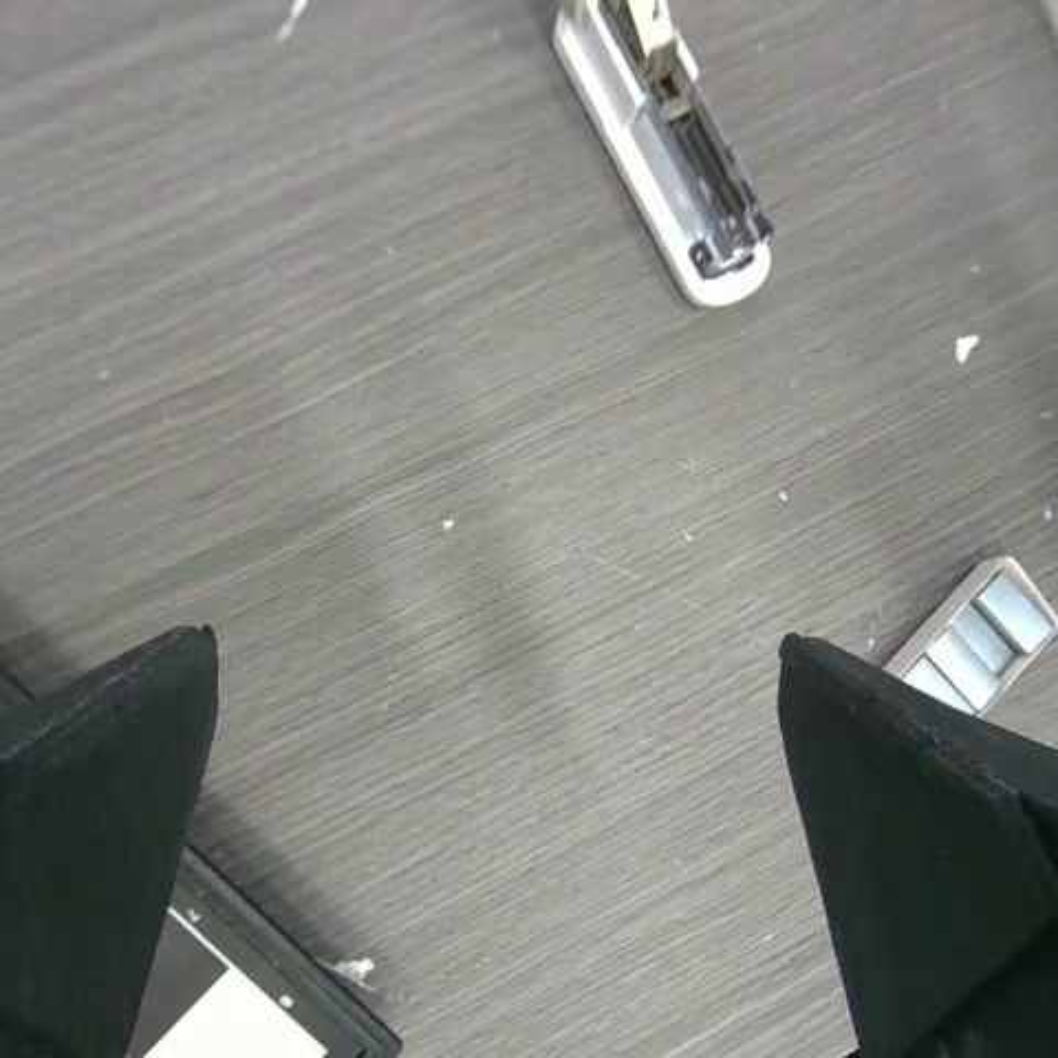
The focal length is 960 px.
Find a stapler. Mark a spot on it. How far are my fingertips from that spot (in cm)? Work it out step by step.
Where the fingertips would meet: at (495, 650), depth ~ 14.9 cm
Stapler: at (624, 56), depth ~ 27.3 cm
Forward = object depth - fingertip depth = 27.3 - 14.9 = 12.4 cm
Right of the fingertips ~ 3.5 cm
Down from the fingertips ~ -15.6 cm
Straight-line distance = sqrt(forward**2 + right**2 + down**2) = sqrt(12.4**2 + 3.5**2 + (-15.6)**2) = 20.2 cm
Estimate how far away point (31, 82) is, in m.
0.28
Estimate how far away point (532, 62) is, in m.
0.30
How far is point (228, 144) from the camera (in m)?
0.28
